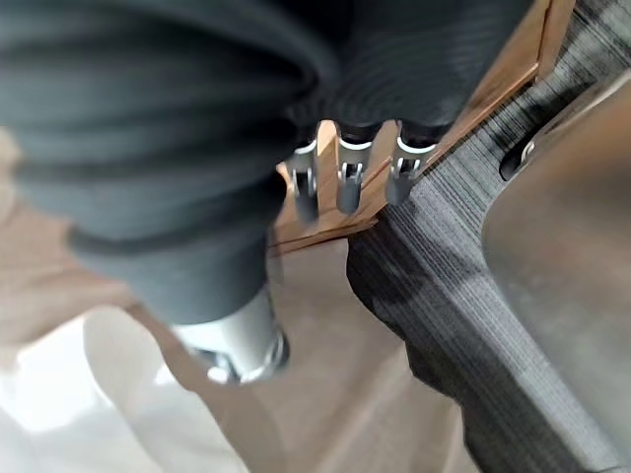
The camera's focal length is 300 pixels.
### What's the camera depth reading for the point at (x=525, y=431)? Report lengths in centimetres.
Around 59.3 cm.

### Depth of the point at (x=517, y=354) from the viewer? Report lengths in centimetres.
Around 59.5 cm.

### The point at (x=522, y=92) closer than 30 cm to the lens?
No.

